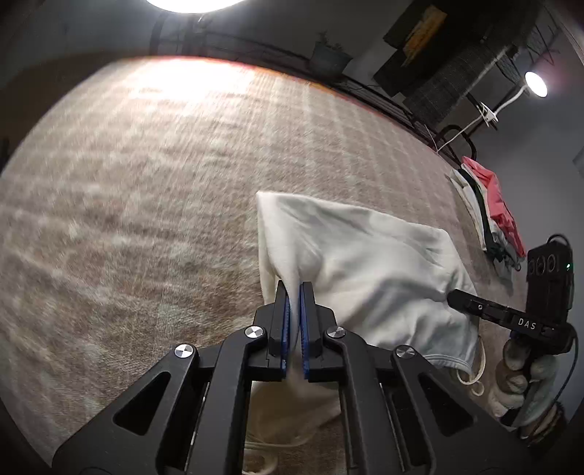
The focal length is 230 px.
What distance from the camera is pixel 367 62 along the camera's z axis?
3.315 feet

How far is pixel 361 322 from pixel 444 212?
0.886 feet

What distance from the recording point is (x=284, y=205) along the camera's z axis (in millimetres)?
167

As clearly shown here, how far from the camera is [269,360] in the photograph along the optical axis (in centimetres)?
6.8

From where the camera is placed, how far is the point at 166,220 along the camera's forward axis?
0.467ft

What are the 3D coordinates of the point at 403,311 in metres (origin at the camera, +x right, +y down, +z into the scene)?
(0.091, 0.066, 0.159)

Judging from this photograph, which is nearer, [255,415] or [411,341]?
[255,415]

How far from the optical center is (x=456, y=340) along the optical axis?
170mm

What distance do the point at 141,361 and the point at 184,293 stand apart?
5.4 cm

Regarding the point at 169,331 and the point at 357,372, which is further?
the point at 169,331

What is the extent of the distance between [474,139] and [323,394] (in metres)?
1.756

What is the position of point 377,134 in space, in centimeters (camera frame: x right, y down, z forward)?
(14.6, -16.6, 34.1)

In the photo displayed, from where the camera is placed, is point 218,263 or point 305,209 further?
point 305,209

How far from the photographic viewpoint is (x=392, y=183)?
0.271m

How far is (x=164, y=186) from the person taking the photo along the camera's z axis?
6.07 inches

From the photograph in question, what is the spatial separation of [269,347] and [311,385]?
67 millimetres

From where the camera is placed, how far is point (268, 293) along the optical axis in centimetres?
13.4

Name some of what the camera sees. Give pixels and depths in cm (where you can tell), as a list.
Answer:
- strap (483, 364)
- beige checked carpet (146, 182): 15.0 cm
- plant pot (328, 54): 59.7 cm
- lamp (534, 84)
- cream-white small garment (365, 255): 17.0 cm
